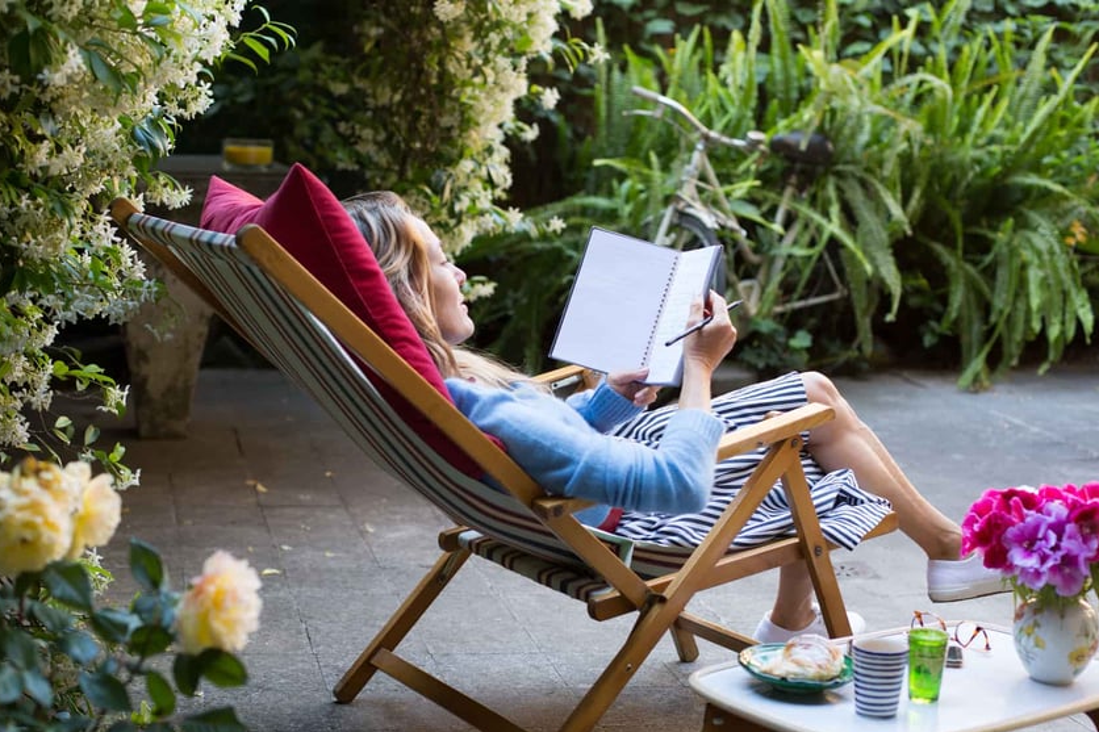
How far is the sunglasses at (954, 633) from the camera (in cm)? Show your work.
Endpoints: (911, 624), (991, 642)
Actual size ~ 13.5 cm
Apparent size = sqrt((991 - 911)**2 + (642 - 624)**2) = 82 px
Focal length ~ 1480 px
Depth = focal length * actual size / apparent size = 1480 * 13.5 / 82 = 243.7 cm
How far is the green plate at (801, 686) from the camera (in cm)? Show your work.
Endpoints: (738, 661), (852, 678)
Actual size ~ 17.1 cm
Apparent size = sqrt((852 - 738)**2 + (678 - 661)**2) = 115 px
Depth = focal length * actual size / apparent size = 1480 * 17.1 / 115 = 220.1 cm
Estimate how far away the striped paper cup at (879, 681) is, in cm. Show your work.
Endpoints: (879, 632), (879, 719)
Actual size ~ 12.4 cm
Apparent size = 719 - 632 = 87 px
Depth = focal length * actual size / apparent size = 1480 * 12.4 / 87 = 210.9 cm
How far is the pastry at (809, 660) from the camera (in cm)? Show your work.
Endpoints: (764, 667), (841, 673)
Actual size ~ 11.5 cm
Apparent size = sqrt((841 - 764)**2 + (673 - 667)**2) = 77 px
Depth = focal length * actual size / apparent size = 1480 * 11.5 / 77 = 221.0 cm
